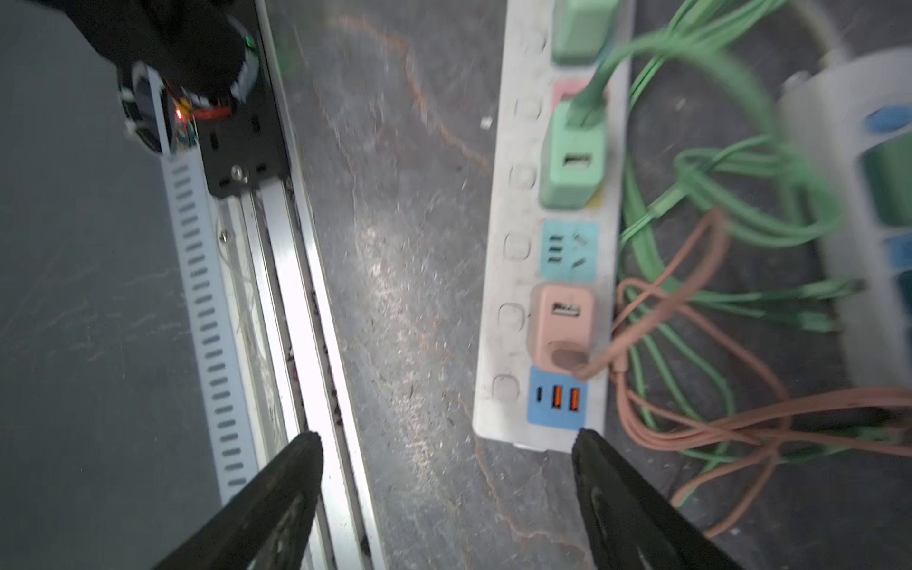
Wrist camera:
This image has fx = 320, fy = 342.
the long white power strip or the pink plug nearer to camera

the pink plug

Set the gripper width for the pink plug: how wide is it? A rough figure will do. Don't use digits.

three centimetres

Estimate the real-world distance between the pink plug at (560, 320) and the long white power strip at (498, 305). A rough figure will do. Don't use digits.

four centimetres

